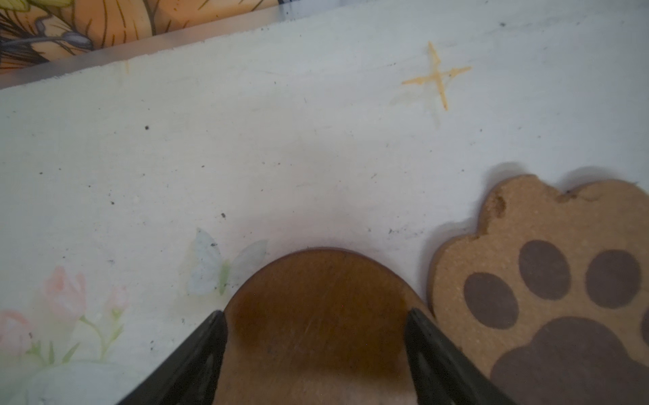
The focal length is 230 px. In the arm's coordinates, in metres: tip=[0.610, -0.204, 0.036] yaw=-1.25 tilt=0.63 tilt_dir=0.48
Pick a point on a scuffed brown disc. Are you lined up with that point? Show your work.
Scuffed brown disc: pixel (316, 314)
Spot straight below the gripper: (316, 319)
Error right in the image ≈ 0.001 m
Error up in the image ≈ 0.002 m
Image right, in the arm's axes = (cos(yaw), sin(yaw)) = (cos(-1.25), sin(-1.25)) = (0.315, -0.949)
Image up, in the arm's axes = (-sin(yaw), cos(yaw)) = (0.949, 0.315)
Move = error right × image right + error up × image up = 0.001 × (0.315, -0.949) + 0.002 × (0.949, 0.315) = (0.002, 0.000) m
New position = tip + move = (0.610, -0.204) + (0.002, 0.000) = (0.612, -0.204) m
Length of the move = √(0.002² + 0.000²) = 0.002 m
Lined up (within 0.02 m)? 0.002 < 0.02, so yes
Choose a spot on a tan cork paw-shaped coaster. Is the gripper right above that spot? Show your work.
Tan cork paw-shaped coaster: pixel (539, 286)
Spot straight below the gripper: (316, 319)
Error right in the image ≈ 0.099 m
Error up in the image ≈ 0.013 m
Image right, in the arm's axes = (cos(yaw), sin(yaw)) = (cos(-1.25), sin(-1.25)) = (0.315, -0.949)
Image up, in the arm's axes = (-sin(yaw), cos(yaw)) = (0.949, 0.315)
Move = error right × image right + error up × image up = 0.099 × (0.315, -0.949) + 0.013 × (0.949, 0.315) = (0.044, -0.090) m
New position = tip + move = (0.610, -0.204) + (0.044, -0.090) = (0.654, -0.294) m
Length of the move = √(0.044² + (-0.090)²) = 0.100 m
Lined up (within 0.02 m)? 0.100 ≥ 0.02, so no
